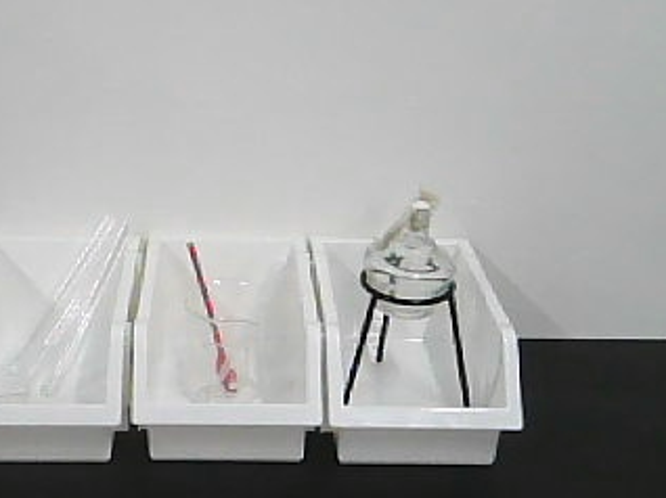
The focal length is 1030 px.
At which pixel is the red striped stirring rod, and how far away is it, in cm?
(229, 375), 96.2 cm
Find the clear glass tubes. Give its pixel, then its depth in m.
(76, 312), 1.004 m
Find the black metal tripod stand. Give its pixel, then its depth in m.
(382, 329), 1.022 m
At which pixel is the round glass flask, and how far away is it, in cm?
(407, 268), 90.6 cm
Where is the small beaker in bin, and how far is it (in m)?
(204, 379), 0.966 m
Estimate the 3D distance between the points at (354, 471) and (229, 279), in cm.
24.4
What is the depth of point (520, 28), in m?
0.930
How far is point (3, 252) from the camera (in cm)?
100.3
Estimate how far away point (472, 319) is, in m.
0.929
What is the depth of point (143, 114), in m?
0.963
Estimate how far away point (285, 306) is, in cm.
102.3
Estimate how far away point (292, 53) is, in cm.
93.8
